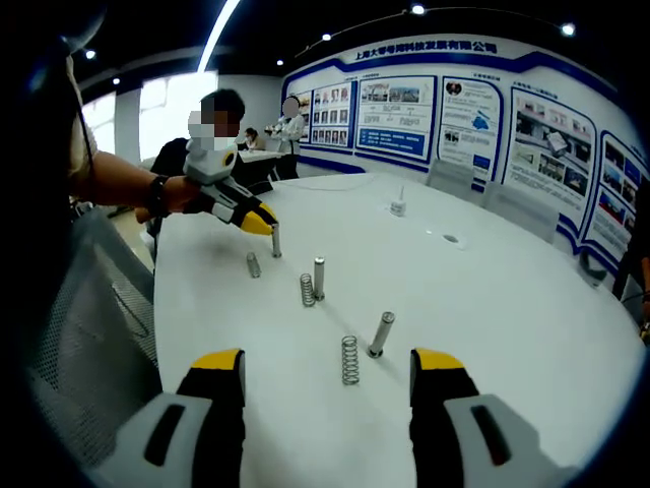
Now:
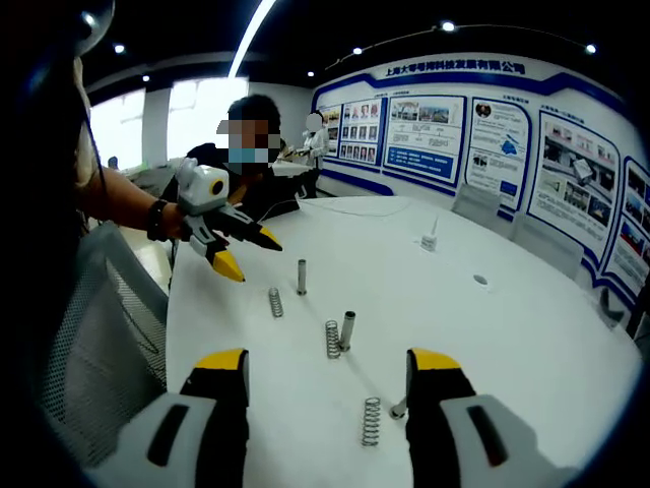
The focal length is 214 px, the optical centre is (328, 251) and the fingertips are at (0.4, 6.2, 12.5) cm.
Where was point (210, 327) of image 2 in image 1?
[194, 293]
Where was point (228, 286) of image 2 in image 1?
[207, 256]
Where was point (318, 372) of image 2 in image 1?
[296, 323]
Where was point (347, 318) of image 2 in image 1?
[317, 265]
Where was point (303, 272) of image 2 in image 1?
[276, 238]
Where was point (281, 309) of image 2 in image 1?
[259, 270]
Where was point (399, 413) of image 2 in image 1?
[377, 351]
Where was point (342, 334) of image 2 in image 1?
[315, 284]
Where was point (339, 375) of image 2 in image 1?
[316, 321]
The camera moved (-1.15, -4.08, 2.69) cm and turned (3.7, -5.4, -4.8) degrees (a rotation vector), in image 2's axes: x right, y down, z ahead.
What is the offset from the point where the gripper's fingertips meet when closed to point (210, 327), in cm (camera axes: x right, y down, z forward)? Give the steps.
Same point in image 1: (194, 293)
Lens distortion: too large to triangulate
Estimated depth ≈ 24.1 cm
Right of the camera ≈ -15.7 cm
Down from the camera ≈ 10.2 cm
From the fingertips = (right, down, depth) - fingertips = (-15.7, 10.2, 24.1) - (0.4, 6.2, 12.5) = (-16.1, 4.0, 11.6) cm
Would closing now pinch that exact spot? no
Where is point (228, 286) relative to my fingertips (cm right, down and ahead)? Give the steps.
Same point in image 1: (207, 256)
Lens distortion: too large to triangulate
Estimated depth ≈ 32.6 cm
Right of the camera ≈ -16.8 cm
Down from the camera ≈ 5.8 cm
From the fingertips = (right, down, depth) - fingertips = (-16.8, 5.8, 32.6) - (0.4, 6.2, 12.5) = (-17.2, -0.4, 20.1) cm
Would closing now pinch that exact spot? no
